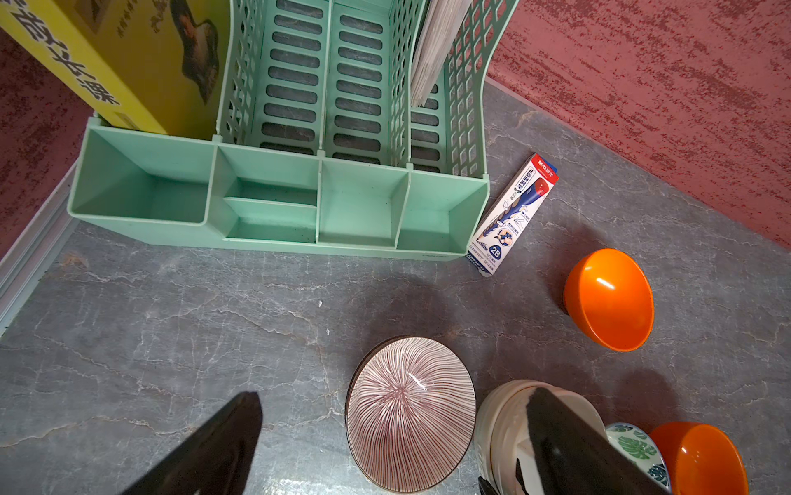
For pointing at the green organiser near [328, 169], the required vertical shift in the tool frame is up.
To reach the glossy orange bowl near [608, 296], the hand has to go right.
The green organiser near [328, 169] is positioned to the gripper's left.
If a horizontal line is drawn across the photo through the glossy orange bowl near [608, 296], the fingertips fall below it.
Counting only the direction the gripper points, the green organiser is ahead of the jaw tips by 7.4 in.
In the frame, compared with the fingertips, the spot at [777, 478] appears lower.
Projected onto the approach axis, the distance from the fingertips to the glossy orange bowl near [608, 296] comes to 9.4 in.
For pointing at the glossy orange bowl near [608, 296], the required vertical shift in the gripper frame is down.
